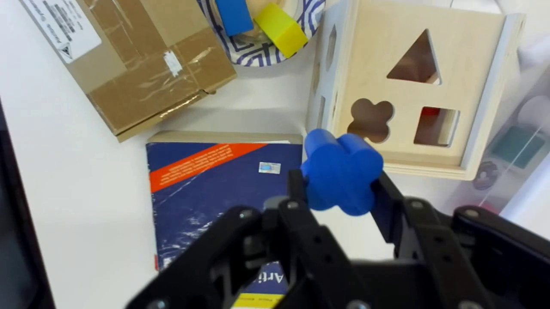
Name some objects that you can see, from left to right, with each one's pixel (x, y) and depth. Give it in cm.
1. brown cardboard box: [139, 62]; 32.6 cm
2. dark blue book: [195, 177]; 37.9 cm
3. yellow block: [285, 33]; 31.6 cm
4. blue and white patterned bowl: [308, 15]; 34.5 cm
5. wooden shape sorter box: [423, 86]; 26.9 cm
6. clear plastic container: [520, 141]; 38.5 cm

